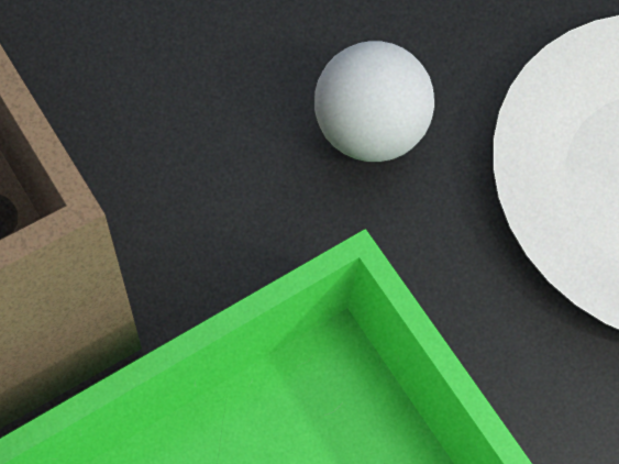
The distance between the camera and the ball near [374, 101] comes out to 0.601 meters.
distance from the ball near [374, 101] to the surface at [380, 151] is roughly 0.030 meters
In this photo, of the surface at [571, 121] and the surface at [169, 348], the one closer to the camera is the surface at [169, 348].
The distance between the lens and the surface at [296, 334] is 0.602 meters.
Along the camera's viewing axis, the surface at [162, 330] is 0.610 meters out.
